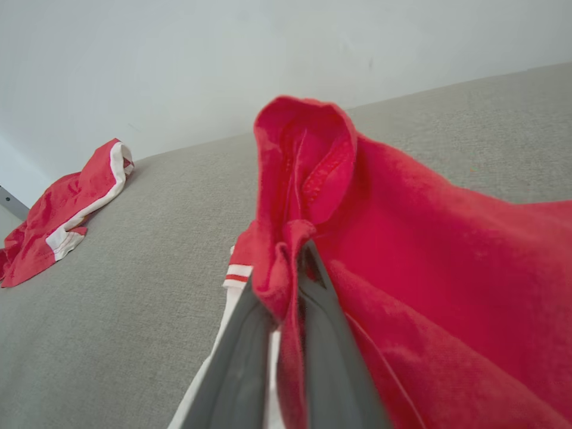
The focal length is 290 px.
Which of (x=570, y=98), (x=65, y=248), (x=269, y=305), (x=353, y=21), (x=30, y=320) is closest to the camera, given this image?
(x=269, y=305)

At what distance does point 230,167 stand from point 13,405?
0.975 feet

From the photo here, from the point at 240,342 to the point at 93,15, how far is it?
73.4 cm

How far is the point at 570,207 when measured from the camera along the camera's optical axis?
0.14m

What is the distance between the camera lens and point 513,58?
1.295 feet

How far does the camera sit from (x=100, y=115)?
741mm

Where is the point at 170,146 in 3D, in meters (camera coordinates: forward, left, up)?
(0.727, 0.279, 0.165)

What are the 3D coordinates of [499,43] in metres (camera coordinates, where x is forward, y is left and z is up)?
(0.390, -0.290, 0.234)

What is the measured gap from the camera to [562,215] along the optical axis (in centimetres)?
14.2

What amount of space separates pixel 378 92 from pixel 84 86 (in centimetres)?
65.4

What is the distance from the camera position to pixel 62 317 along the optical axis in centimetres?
27.3

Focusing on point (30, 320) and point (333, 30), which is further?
point (333, 30)

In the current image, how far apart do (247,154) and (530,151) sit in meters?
0.27

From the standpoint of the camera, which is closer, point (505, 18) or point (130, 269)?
point (130, 269)

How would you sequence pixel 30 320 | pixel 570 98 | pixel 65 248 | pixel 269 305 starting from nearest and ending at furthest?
pixel 269 305 < pixel 570 98 < pixel 30 320 < pixel 65 248

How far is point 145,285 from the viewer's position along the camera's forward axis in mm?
250

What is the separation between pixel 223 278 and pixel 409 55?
0.43 meters

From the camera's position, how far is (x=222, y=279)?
0.701 feet

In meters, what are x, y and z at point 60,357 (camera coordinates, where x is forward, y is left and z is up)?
(0.237, 0.190, -0.120)

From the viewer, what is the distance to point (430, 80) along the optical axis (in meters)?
0.45

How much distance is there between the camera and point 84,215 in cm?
40.9

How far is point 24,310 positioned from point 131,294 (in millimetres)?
181

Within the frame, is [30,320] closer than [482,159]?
No
